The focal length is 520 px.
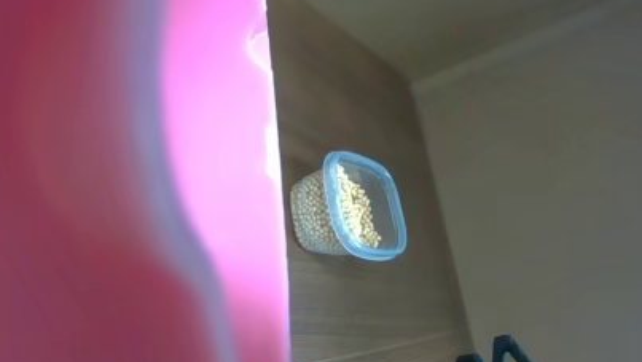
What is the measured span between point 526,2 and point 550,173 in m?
0.30

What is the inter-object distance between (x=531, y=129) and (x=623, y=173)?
16.8 cm

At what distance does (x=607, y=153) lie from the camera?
2.944 feet

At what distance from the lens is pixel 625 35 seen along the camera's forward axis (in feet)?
3.00

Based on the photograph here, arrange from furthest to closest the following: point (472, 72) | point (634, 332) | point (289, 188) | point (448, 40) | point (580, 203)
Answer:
point (472, 72) > point (448, 40) > point (580, 203) > point (634, 332) > point (289, 188)

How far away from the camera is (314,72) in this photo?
73.8cm

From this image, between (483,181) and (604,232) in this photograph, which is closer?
(604,232)

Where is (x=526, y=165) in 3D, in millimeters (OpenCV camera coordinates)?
(373, -28, 964)

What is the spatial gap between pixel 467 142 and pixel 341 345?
0.58 meters

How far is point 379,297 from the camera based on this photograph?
69.7 cm

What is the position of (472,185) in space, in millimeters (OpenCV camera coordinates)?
(290, 10, 1011)

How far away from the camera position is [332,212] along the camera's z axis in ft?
1.71

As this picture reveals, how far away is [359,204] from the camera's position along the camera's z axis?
0.64 m

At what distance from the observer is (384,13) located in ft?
2.81

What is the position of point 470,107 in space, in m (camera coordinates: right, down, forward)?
(0.292, -0.142, 1.039)

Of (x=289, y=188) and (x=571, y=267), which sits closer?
(x=289, y=188)

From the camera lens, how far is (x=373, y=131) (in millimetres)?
849

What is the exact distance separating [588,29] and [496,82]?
172 millimetres

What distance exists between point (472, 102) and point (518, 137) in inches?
4.60

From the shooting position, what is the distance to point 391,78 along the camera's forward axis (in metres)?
1.00

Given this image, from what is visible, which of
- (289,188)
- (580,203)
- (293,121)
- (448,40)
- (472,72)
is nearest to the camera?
(289,188)

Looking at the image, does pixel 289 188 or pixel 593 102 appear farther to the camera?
pixel 593 102

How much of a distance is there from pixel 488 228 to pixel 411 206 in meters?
0.18
